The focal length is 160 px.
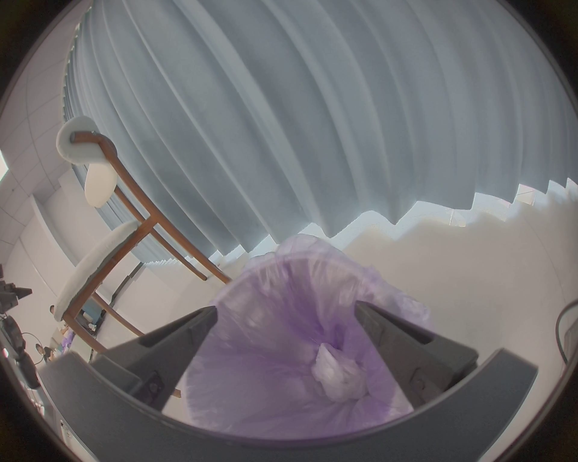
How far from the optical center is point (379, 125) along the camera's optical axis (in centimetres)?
28.3

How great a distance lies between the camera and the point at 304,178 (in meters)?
0.396

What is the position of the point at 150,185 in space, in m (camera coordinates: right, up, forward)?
(-0.649, 0.215, 0.568)

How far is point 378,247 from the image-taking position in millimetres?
396

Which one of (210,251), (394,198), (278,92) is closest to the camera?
(278,92)

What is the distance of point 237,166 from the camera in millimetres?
445

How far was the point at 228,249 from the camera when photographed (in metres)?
0.746

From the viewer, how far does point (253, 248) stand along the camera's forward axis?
27.96 inches

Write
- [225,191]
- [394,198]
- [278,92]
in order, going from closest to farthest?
[278,92]
[394,198]
[225,191]

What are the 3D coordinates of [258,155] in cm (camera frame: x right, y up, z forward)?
(-9.2, 23.0, 44.1)

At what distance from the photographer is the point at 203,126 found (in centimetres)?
37.0

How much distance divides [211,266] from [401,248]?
0.539 m

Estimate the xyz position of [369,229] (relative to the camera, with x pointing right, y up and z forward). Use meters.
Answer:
(0.254, 0.006, 0.460)

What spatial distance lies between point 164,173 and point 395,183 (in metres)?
0.845

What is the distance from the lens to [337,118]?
33.2cm

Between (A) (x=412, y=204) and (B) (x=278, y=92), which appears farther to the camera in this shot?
(A) (x=412, y=204)

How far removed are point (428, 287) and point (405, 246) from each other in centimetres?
12.9

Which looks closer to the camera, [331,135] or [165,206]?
[331,135]

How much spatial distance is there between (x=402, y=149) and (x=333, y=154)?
0.173 metres

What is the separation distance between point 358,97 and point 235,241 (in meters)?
0.720

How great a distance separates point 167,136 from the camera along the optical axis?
40.8 cm

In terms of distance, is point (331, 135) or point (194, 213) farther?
point (194, 213)

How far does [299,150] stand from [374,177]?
0.232 meters
